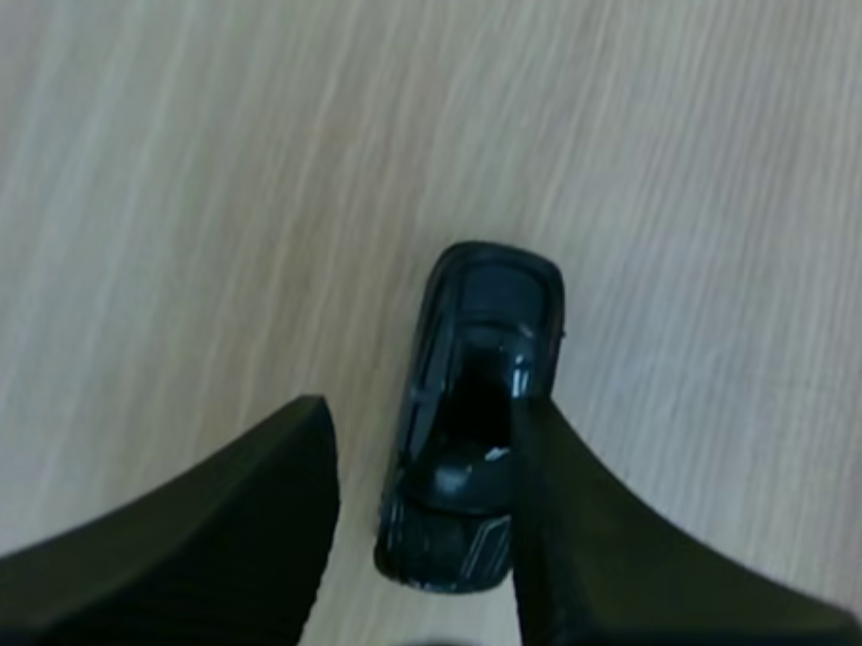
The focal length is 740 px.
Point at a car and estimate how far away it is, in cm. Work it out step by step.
Pixel: (474, 334)
Endpoints: (434, 589), (508, 247)
Apparent span = √((508 - 434)² + (589 - 247)²) = 350 px
Actual span ≈ 6.7 cm
Distance from the camera = focal length × actual span / apparent span = 740 × 6.7 / 350 = 14.2 cm
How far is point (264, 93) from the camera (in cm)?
15.0
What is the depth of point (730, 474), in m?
0.165
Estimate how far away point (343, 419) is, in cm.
15.0
